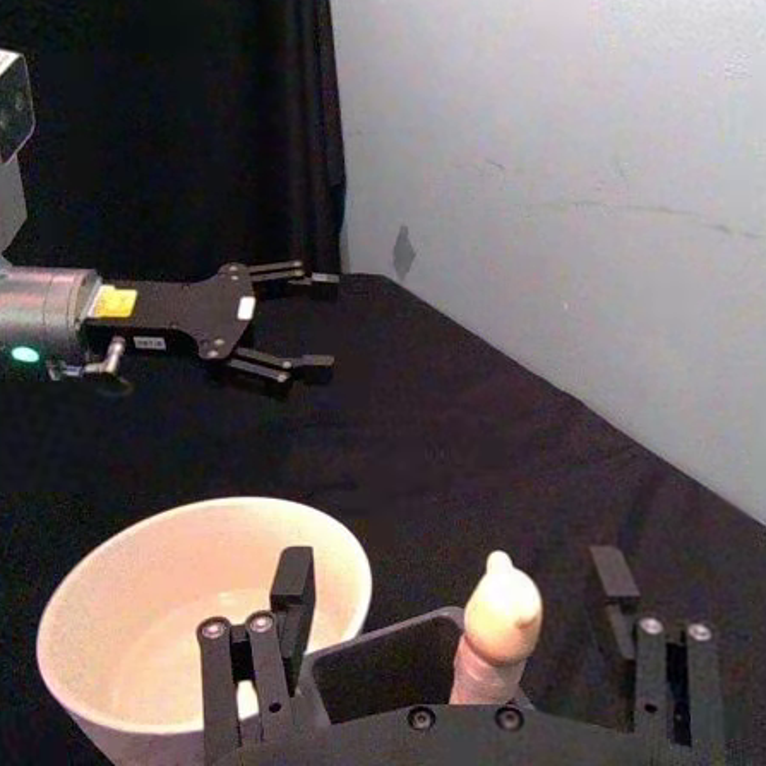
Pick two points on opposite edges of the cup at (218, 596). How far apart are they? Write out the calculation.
True size ≈ 12.7 cm
Edge pixels: (74, 718), (319, 512)
Size in pixels = √((319 − 74)² + (718 − 512)²) = 320 px
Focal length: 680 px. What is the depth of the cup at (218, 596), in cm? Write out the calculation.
Depth = focal length × true size / size in pixels = 680 × 12.7 / 320 = 27.0 cm
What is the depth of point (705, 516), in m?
0.43
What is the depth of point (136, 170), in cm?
90.7
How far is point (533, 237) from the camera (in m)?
0.62
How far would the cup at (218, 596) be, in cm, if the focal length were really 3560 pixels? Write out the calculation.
Depth = focal length × true size / size in pixels = 3560 × 12.7 / 320 = 141.3 cm
